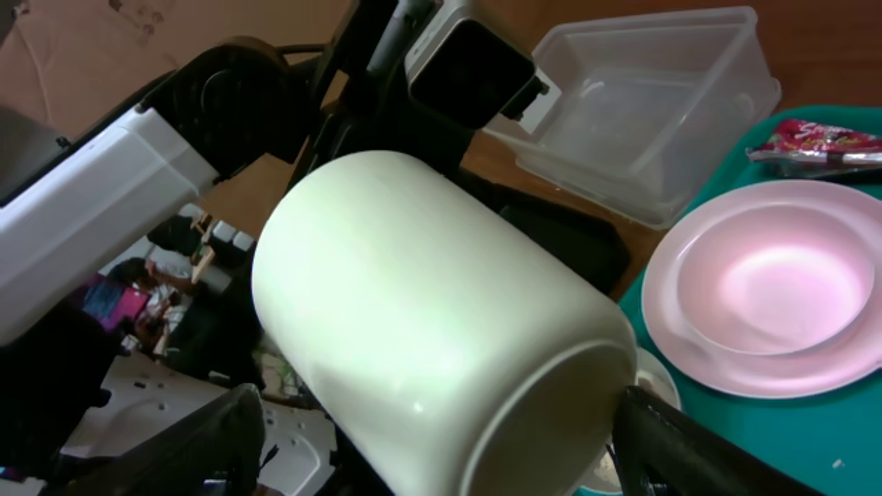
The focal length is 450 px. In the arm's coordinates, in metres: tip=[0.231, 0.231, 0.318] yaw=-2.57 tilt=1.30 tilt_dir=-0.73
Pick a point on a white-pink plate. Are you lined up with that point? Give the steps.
White-pink plate: at (765, 295)
Where the gripper would land if it went straight down: below the picture
Gap right in the picture ≈ 0.055 m
Gap up in the picture ≈ 0.174 m
Picture right, in the arm's axes = (cos(yaw), sin(yaw)) = (cos(-2.57), sin(-2.57)) = (-0.841, -0.541)
Picture up, in the arm's axes = (-sin(yaw), cos(yaw)) = (0.541, -0.841)
Move = gap right × picture right + gap up × picture up = 0.055 × (-0.841, -0.541) + 0.174 × (0.541, -0.841) = (0.048, -0.176) m
New position = tip + move = (0.231, 0.231) + (0.048, -0.176) = (0.279, 0.055) m
Length of the move = √(0.048² + (-0.176)²) = 0.182 m
Lined up (within 0.02 m)? 0.182 ≥ 0.02, so no
